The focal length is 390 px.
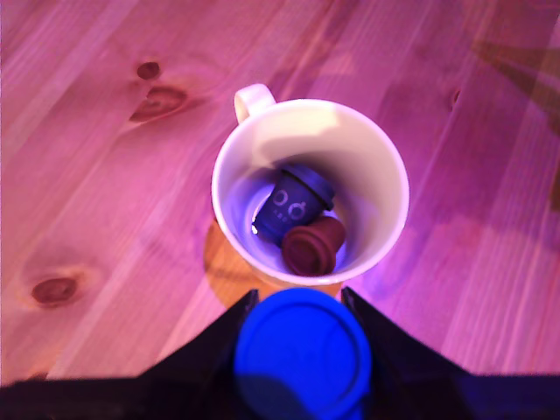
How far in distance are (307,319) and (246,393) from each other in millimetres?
20

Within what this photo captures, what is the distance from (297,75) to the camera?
273mm

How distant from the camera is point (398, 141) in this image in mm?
263

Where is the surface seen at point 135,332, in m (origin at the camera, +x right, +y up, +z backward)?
(-0.080, -0.065, -0.216)

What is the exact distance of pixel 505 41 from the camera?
29.4cm

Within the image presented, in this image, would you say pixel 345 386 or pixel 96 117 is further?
pixel 96 117

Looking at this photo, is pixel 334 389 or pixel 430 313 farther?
pixel 430 313

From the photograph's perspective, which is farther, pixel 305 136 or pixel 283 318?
pixel 305 136

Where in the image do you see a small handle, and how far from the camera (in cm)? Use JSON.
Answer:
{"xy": [252, 97], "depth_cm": 18.8}

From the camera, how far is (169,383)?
60 millimetres

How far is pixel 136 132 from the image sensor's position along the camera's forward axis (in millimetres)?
251

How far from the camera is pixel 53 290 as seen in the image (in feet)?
0.720

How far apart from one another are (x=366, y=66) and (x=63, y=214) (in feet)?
0.719

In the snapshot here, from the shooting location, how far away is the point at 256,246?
22.5 centimetres

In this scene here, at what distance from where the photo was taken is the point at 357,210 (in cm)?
21.8

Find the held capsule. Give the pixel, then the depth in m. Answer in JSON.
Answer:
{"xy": [302, 353], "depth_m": 0.086}

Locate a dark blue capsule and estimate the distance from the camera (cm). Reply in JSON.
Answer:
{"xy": [290, 208], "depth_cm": 20.7}

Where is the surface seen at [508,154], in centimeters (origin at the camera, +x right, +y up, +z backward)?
(15.1, 4.0, -26.6)

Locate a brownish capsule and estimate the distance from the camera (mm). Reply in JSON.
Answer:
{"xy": [311, 248], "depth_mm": 188}

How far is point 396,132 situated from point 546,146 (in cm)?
10.4

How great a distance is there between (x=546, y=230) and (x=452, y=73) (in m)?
0.123
